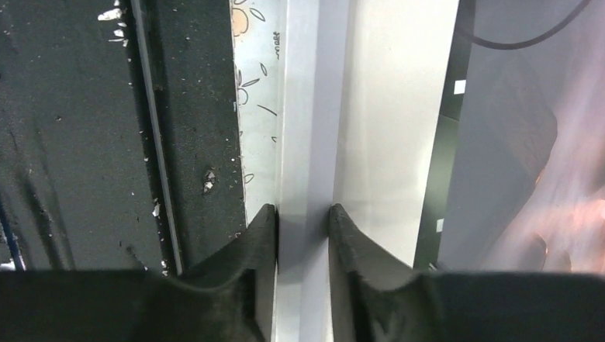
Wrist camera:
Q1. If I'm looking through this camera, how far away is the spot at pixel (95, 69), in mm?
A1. 130

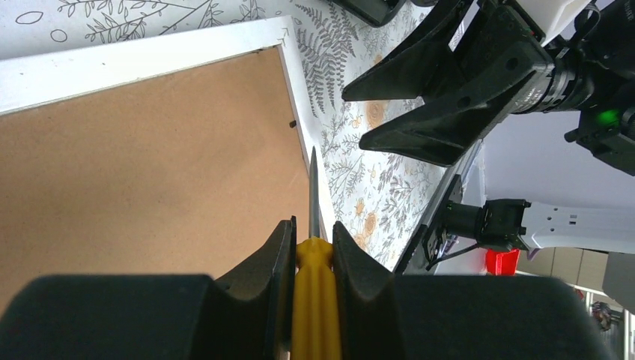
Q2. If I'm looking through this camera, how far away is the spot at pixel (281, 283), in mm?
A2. 77

